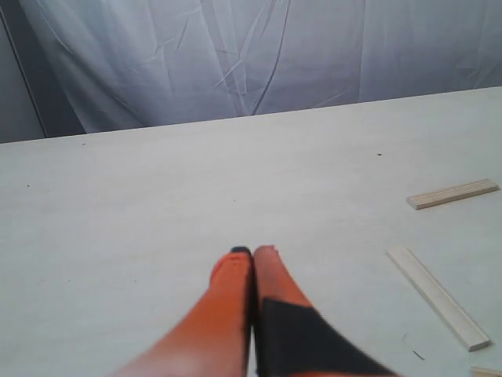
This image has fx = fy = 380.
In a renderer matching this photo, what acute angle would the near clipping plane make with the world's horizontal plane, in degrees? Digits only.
57
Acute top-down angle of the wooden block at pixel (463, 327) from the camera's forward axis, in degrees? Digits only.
13
